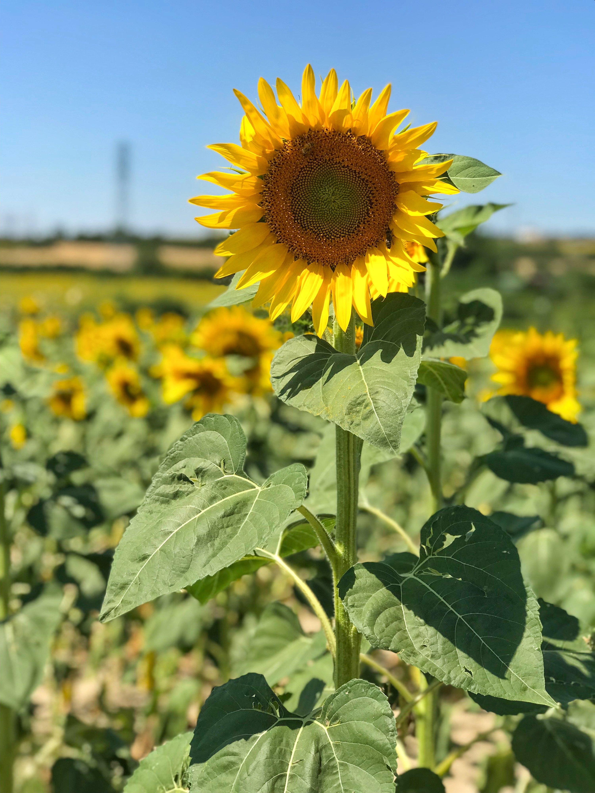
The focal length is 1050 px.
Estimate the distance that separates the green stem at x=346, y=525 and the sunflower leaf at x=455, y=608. 13.4 cm.
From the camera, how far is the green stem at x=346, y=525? 93.4 cm.
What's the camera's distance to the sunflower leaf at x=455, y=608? 84.5 cm.
